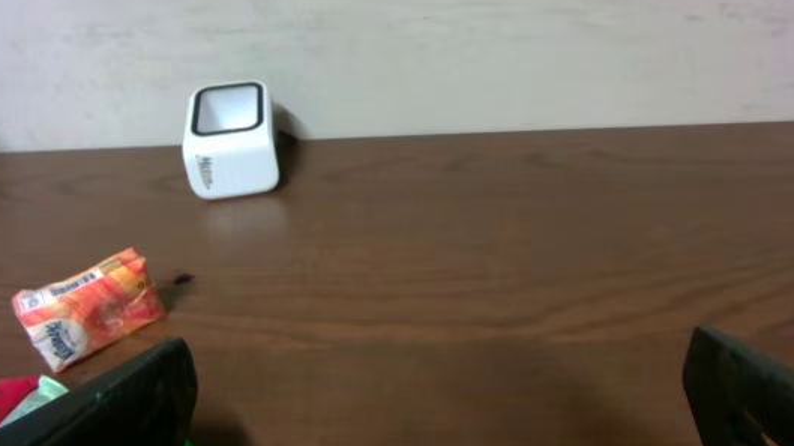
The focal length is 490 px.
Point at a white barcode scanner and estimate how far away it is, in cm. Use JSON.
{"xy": [230, 128], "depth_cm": 49.3}
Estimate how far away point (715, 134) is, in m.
0.558
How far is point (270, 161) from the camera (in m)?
0.485
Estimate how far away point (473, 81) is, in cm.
56.7
